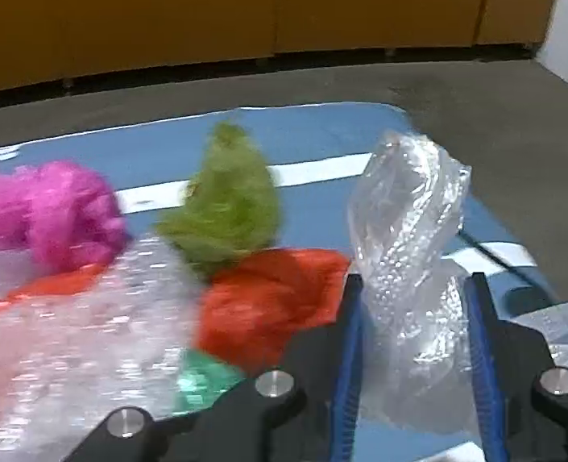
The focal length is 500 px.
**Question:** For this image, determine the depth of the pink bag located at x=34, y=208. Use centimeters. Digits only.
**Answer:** 28.0

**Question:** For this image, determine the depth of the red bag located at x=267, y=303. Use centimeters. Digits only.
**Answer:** 24.0

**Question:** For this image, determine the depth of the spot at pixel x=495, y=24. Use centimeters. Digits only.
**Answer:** 168.8

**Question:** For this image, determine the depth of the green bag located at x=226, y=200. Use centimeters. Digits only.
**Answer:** 24.0

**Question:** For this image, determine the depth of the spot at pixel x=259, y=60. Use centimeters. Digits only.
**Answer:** 170.5

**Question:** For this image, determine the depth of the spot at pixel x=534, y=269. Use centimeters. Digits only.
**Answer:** 32.3

